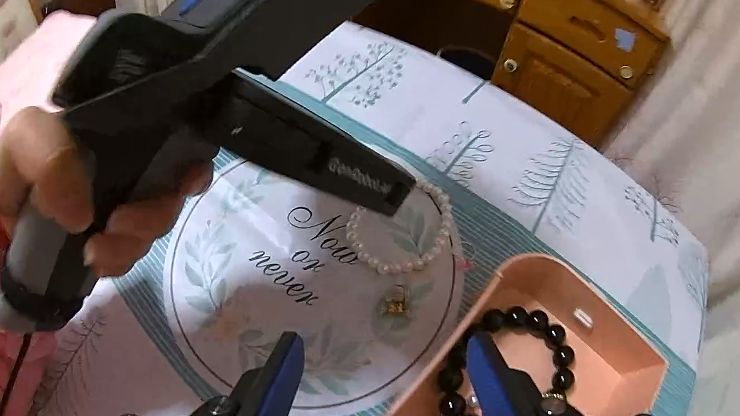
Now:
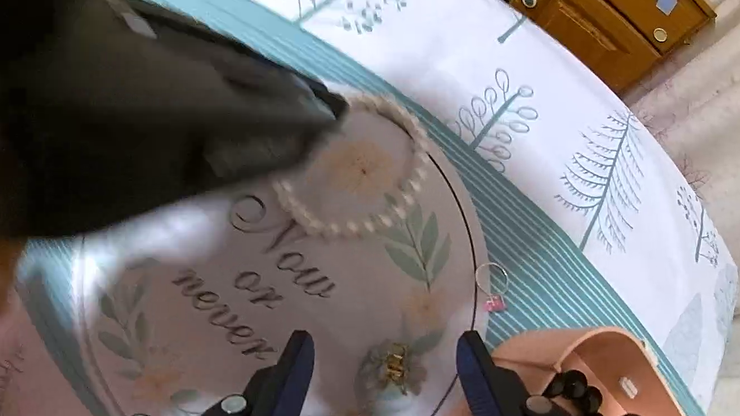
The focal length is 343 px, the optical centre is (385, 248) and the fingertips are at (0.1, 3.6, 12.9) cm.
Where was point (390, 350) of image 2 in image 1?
[396, 296]
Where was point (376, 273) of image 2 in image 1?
[385, 249]
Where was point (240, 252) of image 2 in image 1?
[296, 239]
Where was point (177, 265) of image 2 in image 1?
[252, 249]
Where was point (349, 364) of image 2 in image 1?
[368, 307]
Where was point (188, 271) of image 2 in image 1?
[260, 252]
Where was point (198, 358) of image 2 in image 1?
[263, 307]
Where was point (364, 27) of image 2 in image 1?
[369, 102]
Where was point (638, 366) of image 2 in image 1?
[585, 297]
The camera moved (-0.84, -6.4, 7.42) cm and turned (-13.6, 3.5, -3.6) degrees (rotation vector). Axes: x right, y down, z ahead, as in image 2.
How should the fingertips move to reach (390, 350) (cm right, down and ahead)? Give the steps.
Same point in image 1: (396, 296)
Lens distortion: small
With the camera's turn undone = (396, 296) rotated by (13.6, -3.5, 3.6) degrees = (374, 214)
Shift in y = 214 - 350 = -136 px
Pixels from centre = 214 - 248 = -34 px
Depth = (focal length · move down - pixels from centre · move ahead) / shift = (343 · (-6.4) - (-34) · 7.42) / (-136) = (-2195.2 - (-252.28)) / (-136) = -1942.92 / (-136) = 14.3 cm
Right of the camera = (x - centre x) · depth / focal length = (390 - 385) · 14.3 / 343 = 0.2 cm
Down from the camera = (y - centre y) · depth / focal length = (350 - 248) · 14.3 / 343 = 4.3 cm
From the fingertips = (right, down, depth) - fingertips = (0.2, 4.3, 14.3) - (0.1, 3.6, 12.9) = (0.1, 0.7, 1.4) cm
Between the fingers? maybe
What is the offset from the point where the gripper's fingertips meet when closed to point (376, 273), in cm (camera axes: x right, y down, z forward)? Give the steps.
Same point in image 1: (385, 249)
Lens distortion: small
With the camera's turn undone = (385, 249) rotated by (13.6, -3.5, 3.6) degrees = (366, 165)
Shift in y = 165 - 273 = -108 px
Pixels from centre = 165 - 248 = -83 px
Depth = (focal length · move down - pixels from centre · move ahead) / shift = (343 · (-6.4) - (-83) · 7.42) / (-108) = (-2195.2 - (-615.86)) / (-108) = -1579.34 / (-108) = 14.6 cm
Right of the camera = (x - centre x) · depth / focal length = (376 - 385) · 14.6 / 343 = -0.4 cm
Down from the camera = (y - centre y) · depth / focal length = (273 - 248) · 14.6 / 343 = 1.1 cm
From the fingertips = (right, down, depth) - fingertips = (-0.4, 1.1, 14.6) - (0.1, 3.6, 12.9) = (-0.5, -2.5, 1.7) cm
Between the fingers? no
